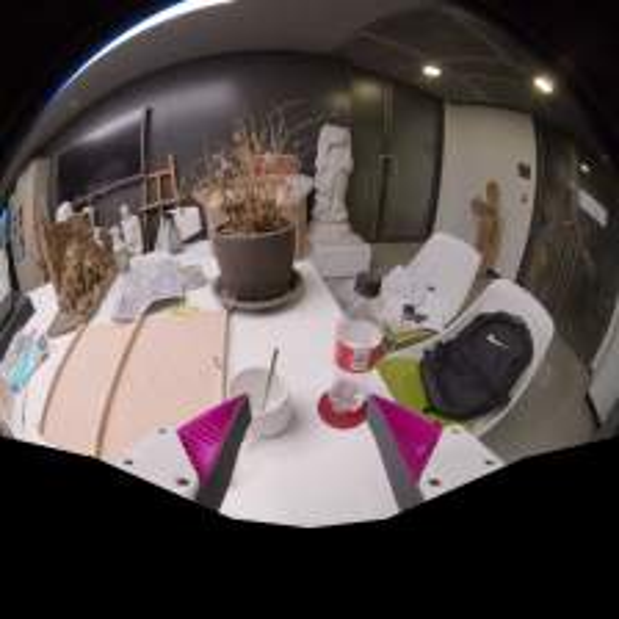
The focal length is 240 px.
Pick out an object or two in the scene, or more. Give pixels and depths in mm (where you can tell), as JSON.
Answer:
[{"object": "bottle", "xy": [355, 355], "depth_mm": 300}, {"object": "table", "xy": [263, 335], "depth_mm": 549}, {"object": "cup", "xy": [269, 404]}, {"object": "potted plant", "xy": [252, 230], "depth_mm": 569}]

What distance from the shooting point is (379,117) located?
2.318m

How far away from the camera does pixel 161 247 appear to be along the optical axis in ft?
5.531

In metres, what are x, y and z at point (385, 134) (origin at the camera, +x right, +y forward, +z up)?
(0.994, 2.473, 2.325)

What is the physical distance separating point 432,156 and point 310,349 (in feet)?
12.626

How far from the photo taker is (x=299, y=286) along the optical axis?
67.4 centimetres

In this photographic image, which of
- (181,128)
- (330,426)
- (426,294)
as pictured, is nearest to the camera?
(330,426)

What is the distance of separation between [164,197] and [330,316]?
244.5cm

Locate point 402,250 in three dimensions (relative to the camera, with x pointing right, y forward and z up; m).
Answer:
(1.310, 3.239, 0.837)

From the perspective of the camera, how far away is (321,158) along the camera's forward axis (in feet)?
6.501

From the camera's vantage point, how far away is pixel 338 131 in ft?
5.912

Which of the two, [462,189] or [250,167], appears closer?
[250,167]

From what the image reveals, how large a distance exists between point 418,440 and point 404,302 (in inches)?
45.14

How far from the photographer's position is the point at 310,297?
694 millimetres

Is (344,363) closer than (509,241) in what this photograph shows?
Yes

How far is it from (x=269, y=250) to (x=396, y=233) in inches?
131.93

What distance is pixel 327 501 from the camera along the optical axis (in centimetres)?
25.4

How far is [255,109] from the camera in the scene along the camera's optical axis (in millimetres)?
1721
